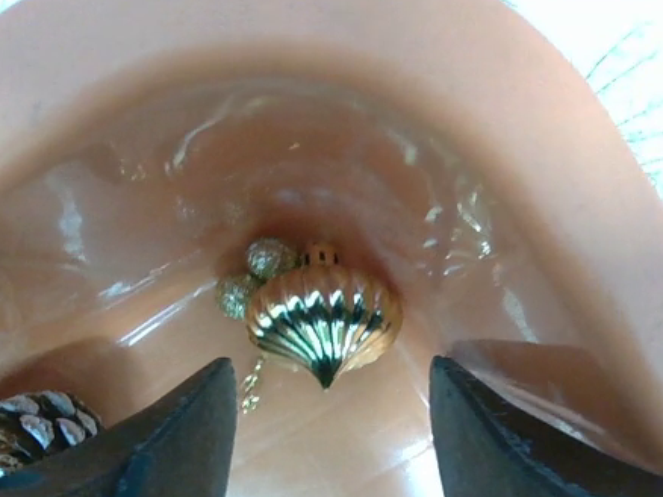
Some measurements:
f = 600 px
Distance of the gold shell at (332, 318) from the lens in centimeters? Round it. Use a full sentence.
Looking through the camera, the gold shell at (332, 318) is about 15cm away.
distance left right from fingers to the frosted pinecone at (12, 432) in centimeters? Round it. Use a full sentence.
The side offset from the fingertips to the frosted pinecone at (12, 432) works out to 8cm to the left.
What's the distance from my viewpoint to the frosted pinecone at (12, 432) in centimeters? Round it. Use a full sentence.
Looking through the camera, the frosted pinecone at (12, 432) is about 15cm away.
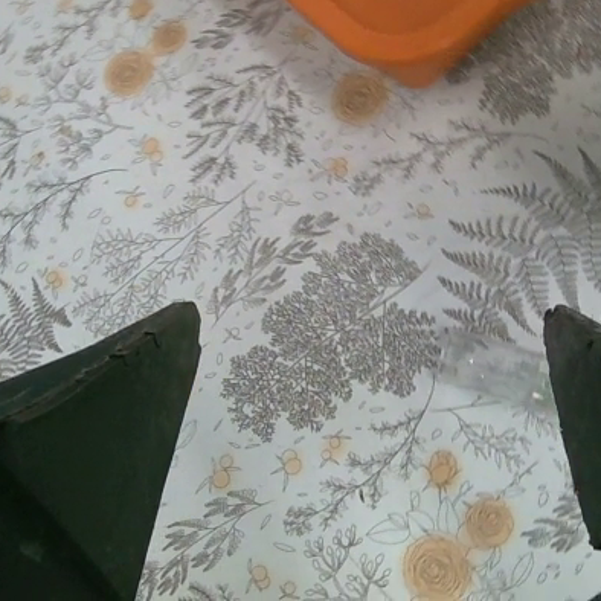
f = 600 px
Distance of the orange tray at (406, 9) from the lens in centimeters? Round it. Use a full sentence.
Looking through the camera, the orange tray is about 42cm away.
distance left right from fingers to the orange tray in centimeters? Round it. Use a full sentence.
The side offset from the fingertips to the orange tray works out to 2cm to the right.
